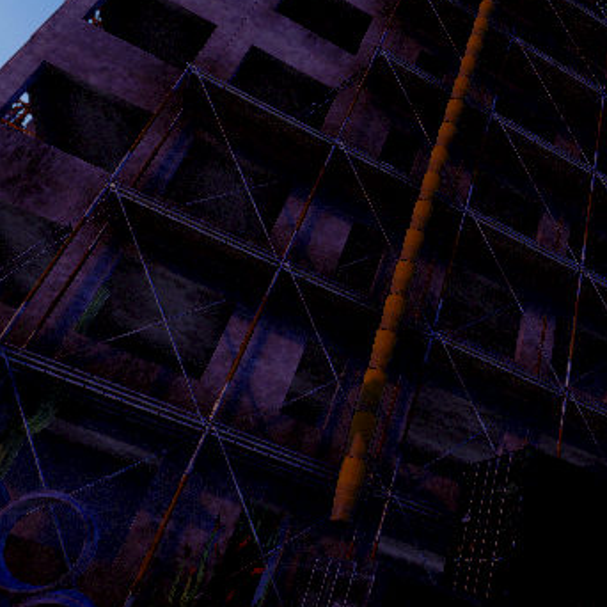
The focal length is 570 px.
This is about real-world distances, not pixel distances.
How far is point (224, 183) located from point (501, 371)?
10257 millimetres

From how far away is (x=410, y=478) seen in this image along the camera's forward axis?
1392cm

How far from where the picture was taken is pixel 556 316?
17.0 metres

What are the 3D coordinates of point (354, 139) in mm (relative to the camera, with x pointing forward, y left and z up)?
(17502, -1633, 5073)

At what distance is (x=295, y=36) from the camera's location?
1846 cm

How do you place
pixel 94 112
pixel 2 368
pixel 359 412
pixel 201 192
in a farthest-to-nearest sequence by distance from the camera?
pixel 201 192 → pixel 94 112 → pixel 2 368 → pixel 359 412

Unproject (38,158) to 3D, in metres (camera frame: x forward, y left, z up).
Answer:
(14.74, 6.16, 3.45)

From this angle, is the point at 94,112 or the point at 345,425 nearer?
the point at 345,425

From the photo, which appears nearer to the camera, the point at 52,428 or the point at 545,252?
the point at 545,252

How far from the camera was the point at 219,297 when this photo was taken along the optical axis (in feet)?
48.4

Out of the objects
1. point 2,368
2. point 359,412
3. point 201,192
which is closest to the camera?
point 359,412

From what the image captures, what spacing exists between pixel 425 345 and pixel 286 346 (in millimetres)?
3539

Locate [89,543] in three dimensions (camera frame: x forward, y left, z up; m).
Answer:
(7.82, 2.66, -3.07)

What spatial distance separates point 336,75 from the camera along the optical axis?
1831 cm

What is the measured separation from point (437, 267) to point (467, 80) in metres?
5.62

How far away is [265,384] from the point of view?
14.0m

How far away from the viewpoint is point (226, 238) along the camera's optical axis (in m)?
13.3

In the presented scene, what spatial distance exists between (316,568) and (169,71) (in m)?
13.6

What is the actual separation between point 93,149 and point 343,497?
1457 centimetres

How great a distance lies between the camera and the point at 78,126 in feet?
61.2

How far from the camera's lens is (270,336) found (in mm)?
14448

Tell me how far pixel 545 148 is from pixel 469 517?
12.2 meters

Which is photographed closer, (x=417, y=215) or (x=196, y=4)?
(x=417, y=215)
